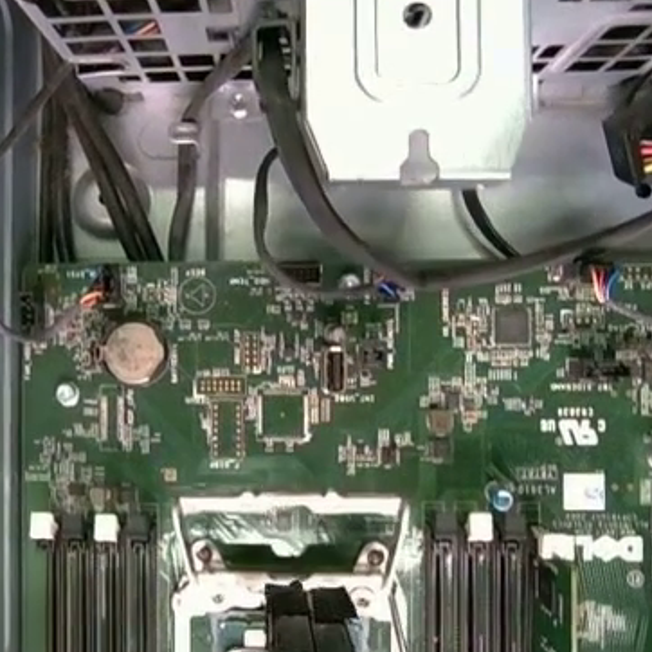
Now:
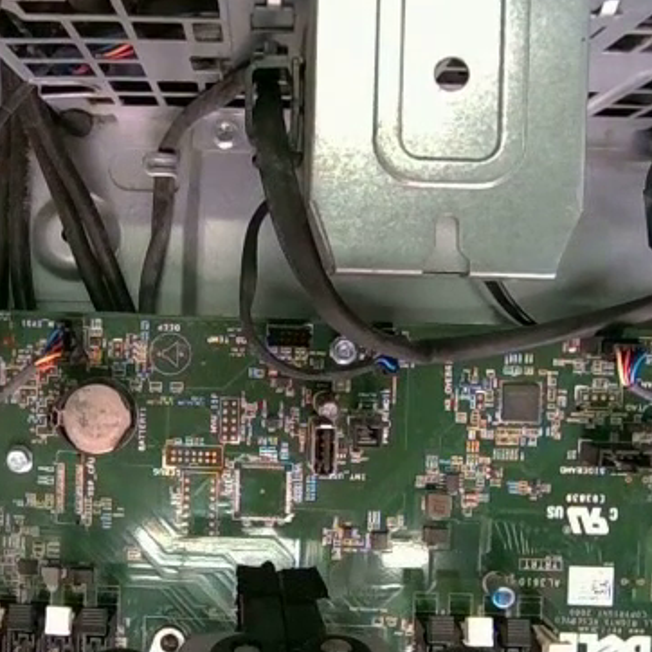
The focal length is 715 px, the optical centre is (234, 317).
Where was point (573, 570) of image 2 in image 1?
[567, 477]
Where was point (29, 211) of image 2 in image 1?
[70, 181]
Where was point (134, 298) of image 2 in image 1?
[163, 251]
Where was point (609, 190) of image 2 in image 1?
[586, 137]
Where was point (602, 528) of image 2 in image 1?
[592, 439]
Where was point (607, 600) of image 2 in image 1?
[600, 505]
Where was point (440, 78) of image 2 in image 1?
[407, 19]
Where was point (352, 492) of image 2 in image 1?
[362, 413]
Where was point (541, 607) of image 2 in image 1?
[539, 513]
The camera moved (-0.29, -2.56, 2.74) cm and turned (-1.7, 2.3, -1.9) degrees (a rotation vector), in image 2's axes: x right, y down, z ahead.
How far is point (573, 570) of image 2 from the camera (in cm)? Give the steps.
In image 1: (567, 477)
Lens distortion: small
Without the rotation = (567, 477) rotated by (1.7, -2.3, 1.9) degrees = (526, 462)
Parallax in y = 462 − 570 = -108 px
Pixels from centre = 462 − 317 = 145 px
Depth = (focal length × move down − pixels from centre × move ahead) / parallax = (715 × (-2.56) − 145 × 2.74) / (-108) = (-1830.4 − 397.3) / (-108) = -2227.7 / (-108) = 20.6 cm
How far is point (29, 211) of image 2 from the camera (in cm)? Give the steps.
In image 1: (70, 181)
Lens distortion: small
Without the rotation = (70, 181) rotated by (1.7, -2.3, 1.9) degrees = (43, 151)
Parallax in y = 151 − 211 = -60 px
Pixels from centre = 151 − 317 = -166 px
Depth = (focal length × move down − pixels from centre × move ahead) / parallax = (715 × (-2.56) − (-166) × 2.74) / (-60) = (-1830.4 − (-454.84)) / (-60) = -1375.56 / (-60) = 22.9 cm
